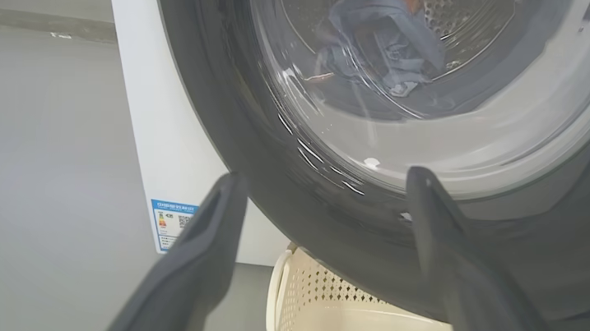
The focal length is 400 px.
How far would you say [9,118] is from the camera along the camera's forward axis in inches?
37.88

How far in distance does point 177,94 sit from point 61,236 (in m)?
0.40

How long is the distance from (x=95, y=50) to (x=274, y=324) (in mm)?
1152

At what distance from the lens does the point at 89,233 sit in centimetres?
72.6

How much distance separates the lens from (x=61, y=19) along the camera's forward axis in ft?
4.05

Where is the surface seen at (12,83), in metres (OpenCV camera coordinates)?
(-0.720, -0.212, 1.081)

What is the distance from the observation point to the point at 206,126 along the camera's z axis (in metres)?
0.46

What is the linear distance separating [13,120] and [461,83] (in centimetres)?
97.1

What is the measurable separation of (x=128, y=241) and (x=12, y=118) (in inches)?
19.62

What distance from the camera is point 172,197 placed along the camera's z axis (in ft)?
1.92

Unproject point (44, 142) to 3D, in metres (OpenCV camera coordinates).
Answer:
(-0.531, -0.050, 0.909)

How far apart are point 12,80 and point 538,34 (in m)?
1.22

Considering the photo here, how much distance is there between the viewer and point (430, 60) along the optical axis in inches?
19.20

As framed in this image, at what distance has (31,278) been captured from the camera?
0.65 m

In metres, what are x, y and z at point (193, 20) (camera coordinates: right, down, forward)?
(-0.097, -0.142, 0.393)

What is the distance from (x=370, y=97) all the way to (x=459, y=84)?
0.11 meters

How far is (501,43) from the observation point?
0.44 m

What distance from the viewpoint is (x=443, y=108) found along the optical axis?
0.47m
